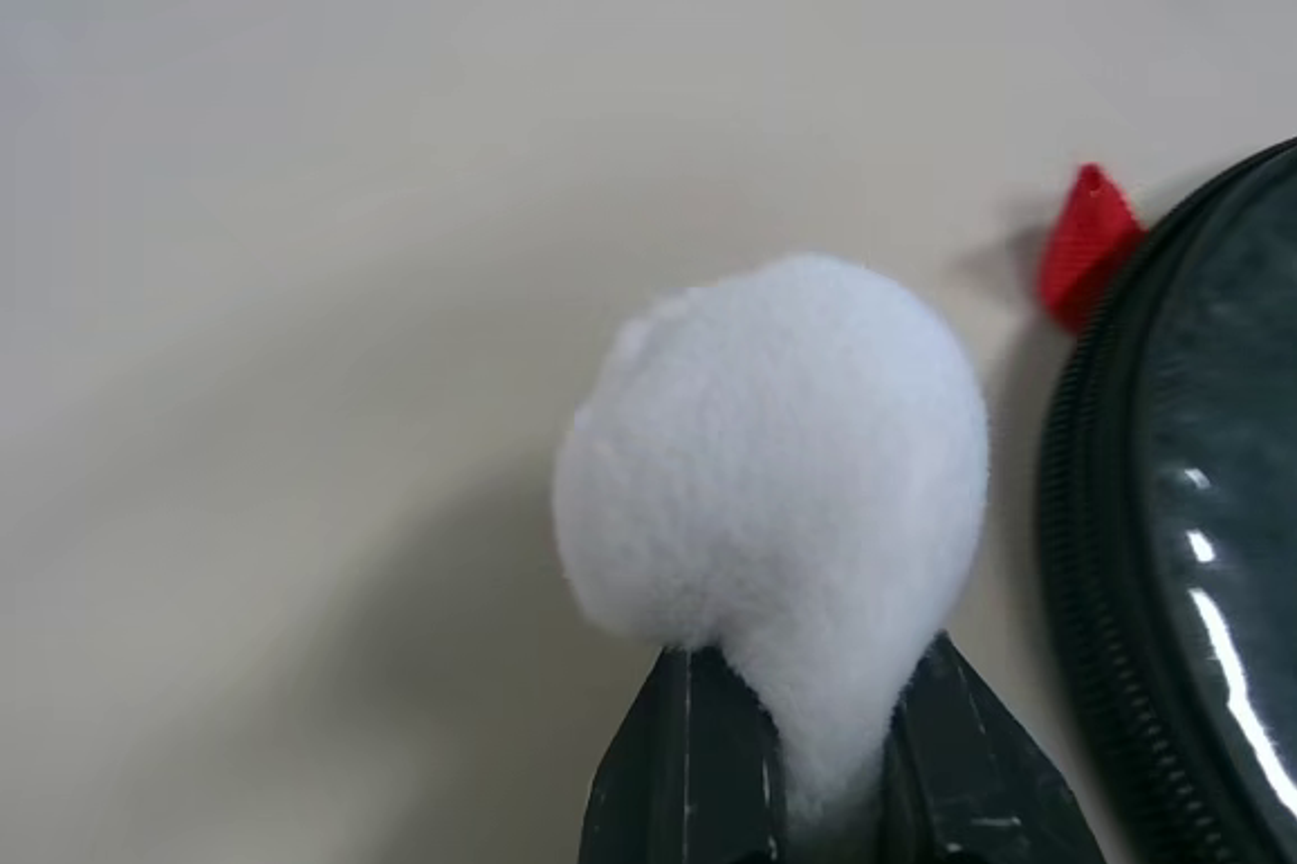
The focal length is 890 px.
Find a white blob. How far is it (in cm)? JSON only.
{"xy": [770, 483], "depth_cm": 6.6}
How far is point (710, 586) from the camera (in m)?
0.069
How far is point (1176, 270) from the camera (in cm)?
13.0
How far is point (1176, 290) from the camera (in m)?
0.129
